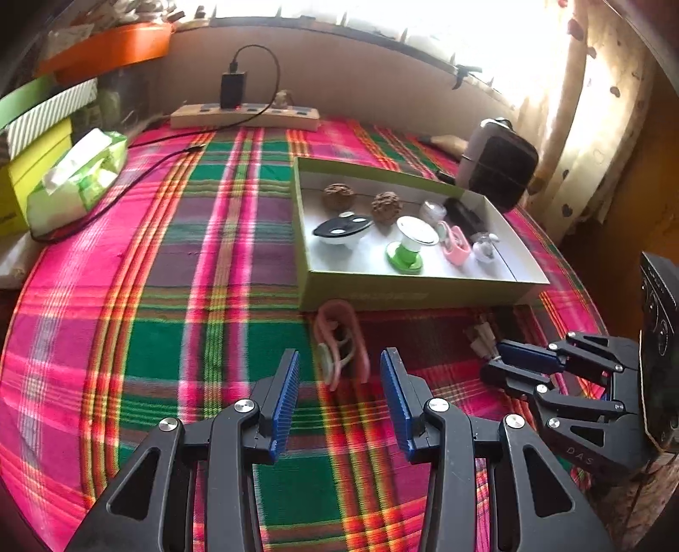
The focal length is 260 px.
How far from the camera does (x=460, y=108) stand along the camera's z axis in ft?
1.64

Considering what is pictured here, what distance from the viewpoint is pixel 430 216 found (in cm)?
25.0

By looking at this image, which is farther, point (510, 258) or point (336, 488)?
point (510, 258)

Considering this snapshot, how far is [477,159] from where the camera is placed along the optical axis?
29.8 cm

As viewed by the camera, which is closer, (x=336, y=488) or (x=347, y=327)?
(x=336, y=488)

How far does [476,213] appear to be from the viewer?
0.978 feet

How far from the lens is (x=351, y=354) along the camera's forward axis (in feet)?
0.46

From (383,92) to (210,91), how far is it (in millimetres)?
380

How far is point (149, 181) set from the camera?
8.05 inches

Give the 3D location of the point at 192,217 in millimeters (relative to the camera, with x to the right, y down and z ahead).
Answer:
(-123, -59, 188)

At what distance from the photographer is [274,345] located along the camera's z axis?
142 millimetres

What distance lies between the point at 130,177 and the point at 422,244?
305 millimetres

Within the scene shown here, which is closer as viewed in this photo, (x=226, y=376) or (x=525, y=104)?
(x=226, y=376)

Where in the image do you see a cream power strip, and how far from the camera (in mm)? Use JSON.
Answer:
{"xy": [244, 116], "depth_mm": 328}

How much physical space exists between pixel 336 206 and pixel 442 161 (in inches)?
14.13

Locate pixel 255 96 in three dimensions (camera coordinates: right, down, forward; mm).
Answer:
(-178, -406, 422)

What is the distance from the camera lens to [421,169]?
1.232 ft

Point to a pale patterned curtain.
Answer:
(594, 106)

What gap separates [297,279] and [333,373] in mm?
70
